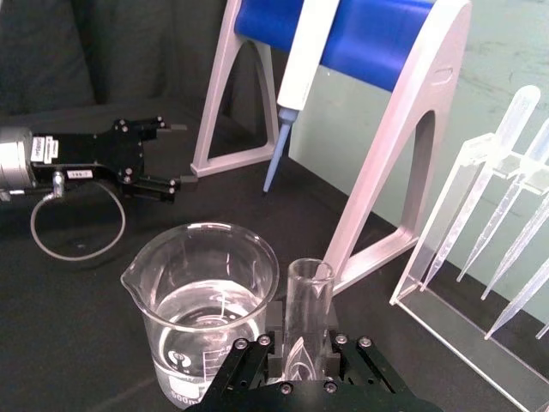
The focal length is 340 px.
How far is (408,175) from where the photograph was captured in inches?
30.23

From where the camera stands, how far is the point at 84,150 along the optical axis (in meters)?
0.326

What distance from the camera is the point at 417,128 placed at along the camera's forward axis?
1.053 ft

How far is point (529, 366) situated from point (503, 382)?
0.038 meters

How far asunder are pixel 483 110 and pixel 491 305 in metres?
0.385

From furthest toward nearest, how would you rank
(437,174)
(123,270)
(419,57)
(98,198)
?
(437,174)
(98,198)
(123,270)
(419,57)

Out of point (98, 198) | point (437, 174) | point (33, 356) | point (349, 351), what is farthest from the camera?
point (437, 174)

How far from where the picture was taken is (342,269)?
1.145 ft

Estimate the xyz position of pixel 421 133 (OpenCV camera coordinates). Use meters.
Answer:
(0.141, -0.070, 0.322)

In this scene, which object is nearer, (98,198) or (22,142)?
(22,142)

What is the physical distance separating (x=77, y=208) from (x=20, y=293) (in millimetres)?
134

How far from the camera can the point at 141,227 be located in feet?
1.396

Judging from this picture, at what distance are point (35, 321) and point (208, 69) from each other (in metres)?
0.643

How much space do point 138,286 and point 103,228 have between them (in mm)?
235

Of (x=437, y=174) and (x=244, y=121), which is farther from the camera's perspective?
(x=244, y=121)

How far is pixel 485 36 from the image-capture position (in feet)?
1.838

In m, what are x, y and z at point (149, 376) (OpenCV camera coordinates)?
(-0.103, 0.140, 0.277)

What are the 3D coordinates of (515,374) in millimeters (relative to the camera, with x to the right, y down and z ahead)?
(221, 154, 306)

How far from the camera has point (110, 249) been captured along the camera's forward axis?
38.9 centimetres

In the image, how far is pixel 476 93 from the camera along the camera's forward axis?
0.599m

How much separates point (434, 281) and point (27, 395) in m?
0.405

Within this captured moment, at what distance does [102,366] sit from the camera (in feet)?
0.922

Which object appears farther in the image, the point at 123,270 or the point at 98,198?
the point at 98,198
